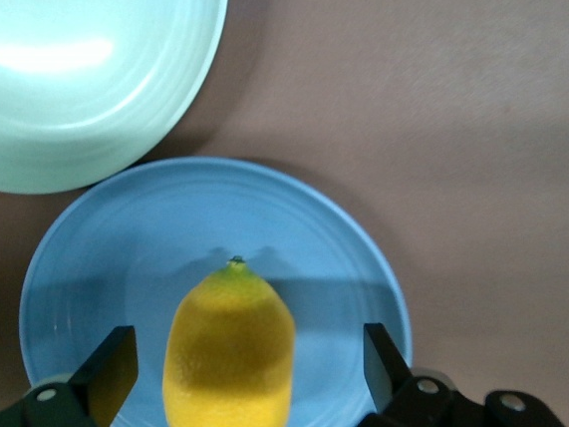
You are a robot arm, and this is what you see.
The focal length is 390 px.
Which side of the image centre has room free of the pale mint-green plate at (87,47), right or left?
Right.
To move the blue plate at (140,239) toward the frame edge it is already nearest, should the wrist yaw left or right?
Right.
